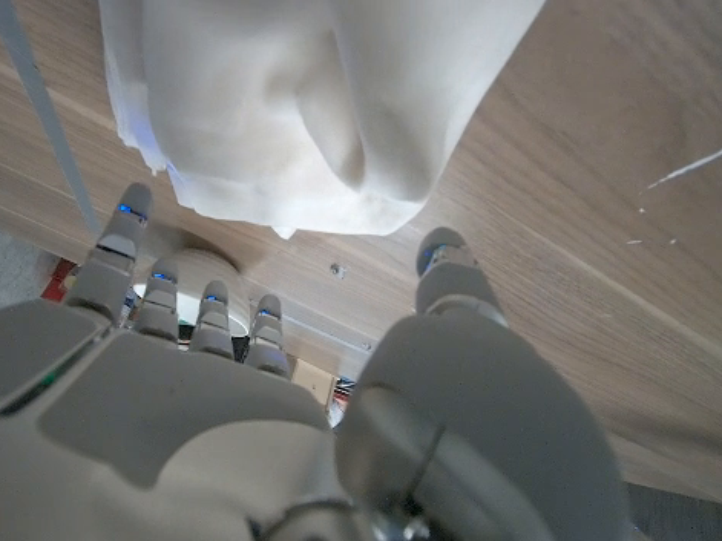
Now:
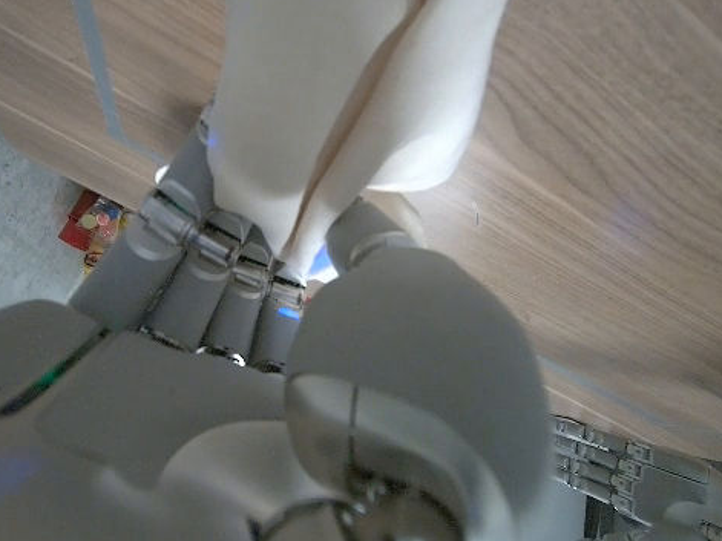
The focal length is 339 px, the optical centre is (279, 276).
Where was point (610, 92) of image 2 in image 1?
[494, 260]
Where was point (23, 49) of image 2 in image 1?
[9, 174]
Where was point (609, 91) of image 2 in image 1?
[492, 259]
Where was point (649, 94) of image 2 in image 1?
[521, 264]
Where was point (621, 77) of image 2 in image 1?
[498, 253]
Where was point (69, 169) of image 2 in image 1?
[52, 247]
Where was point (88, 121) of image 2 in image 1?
[69, 221]
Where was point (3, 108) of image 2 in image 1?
out of view
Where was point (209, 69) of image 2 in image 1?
[176, 207]
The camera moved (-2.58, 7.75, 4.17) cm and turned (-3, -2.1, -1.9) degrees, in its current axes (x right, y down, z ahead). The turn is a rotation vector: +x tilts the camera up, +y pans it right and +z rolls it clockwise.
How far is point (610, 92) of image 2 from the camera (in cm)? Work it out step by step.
Same point in image 1: (494, 260)
Lens distortion: small, but non-square pixels can throw off triangulation
Estimated depth: about 19.0 cm
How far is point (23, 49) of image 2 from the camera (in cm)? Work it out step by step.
Same point in image 1: (9, 174)
Lens distortion: small, but non-square pixels can throw off triangulation
Estimated depth: about 34.9 cm
